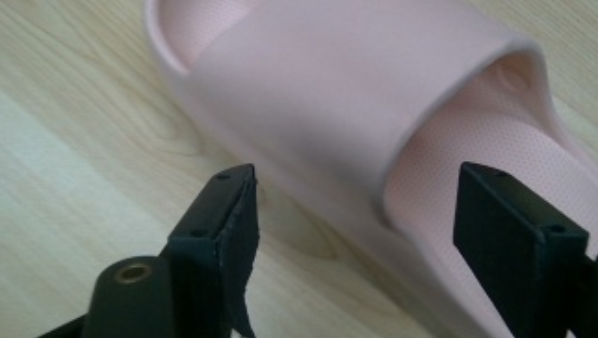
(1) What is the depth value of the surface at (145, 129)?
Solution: 18.8 cm
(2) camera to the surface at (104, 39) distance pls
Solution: 19.5 cm
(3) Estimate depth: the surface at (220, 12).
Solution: 19.2 cm
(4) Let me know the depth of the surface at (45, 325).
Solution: 17.6 cm
